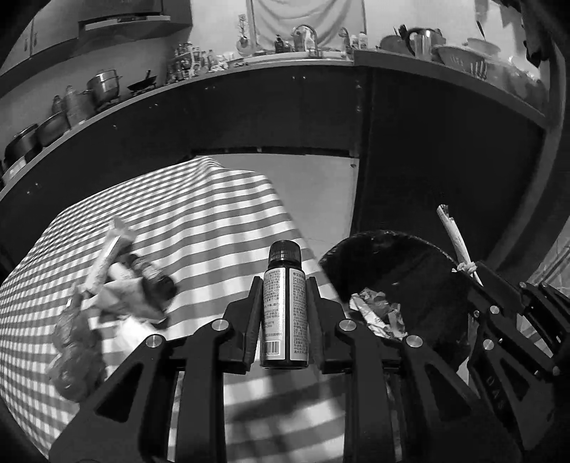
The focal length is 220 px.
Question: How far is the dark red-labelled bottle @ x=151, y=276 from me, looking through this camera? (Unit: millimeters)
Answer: roughly 162 millimeters

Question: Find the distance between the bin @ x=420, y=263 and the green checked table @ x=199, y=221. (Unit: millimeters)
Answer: roughly 316 millimeters

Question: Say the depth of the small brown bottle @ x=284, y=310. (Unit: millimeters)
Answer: roughly 99 millimeters

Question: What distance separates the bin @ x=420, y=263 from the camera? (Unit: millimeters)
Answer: roughly 289 millimeters

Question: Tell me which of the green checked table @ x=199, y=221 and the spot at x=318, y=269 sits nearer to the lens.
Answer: the spot at x=318, y=269

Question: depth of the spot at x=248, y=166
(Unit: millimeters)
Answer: roughly 1660 millimeters

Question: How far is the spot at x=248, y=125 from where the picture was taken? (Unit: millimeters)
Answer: roughly 1619 millimeters

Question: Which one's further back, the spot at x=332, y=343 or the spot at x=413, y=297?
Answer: the spot at x=413, y=297

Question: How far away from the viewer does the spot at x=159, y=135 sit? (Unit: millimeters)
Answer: roughly 1400 millimeters

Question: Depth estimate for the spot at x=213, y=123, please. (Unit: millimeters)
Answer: roughly 1663 millimeters

